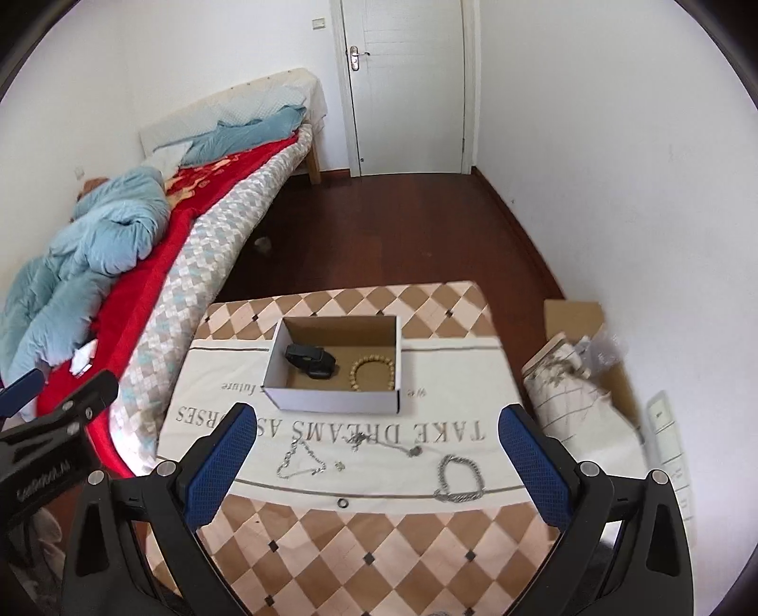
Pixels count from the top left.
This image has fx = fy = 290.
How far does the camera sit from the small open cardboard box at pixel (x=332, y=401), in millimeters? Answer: 368
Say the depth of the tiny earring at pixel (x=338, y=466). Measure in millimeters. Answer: 349
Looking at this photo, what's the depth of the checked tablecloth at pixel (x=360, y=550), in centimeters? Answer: 27.2
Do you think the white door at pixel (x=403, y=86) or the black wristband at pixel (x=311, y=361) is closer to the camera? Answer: black wristband
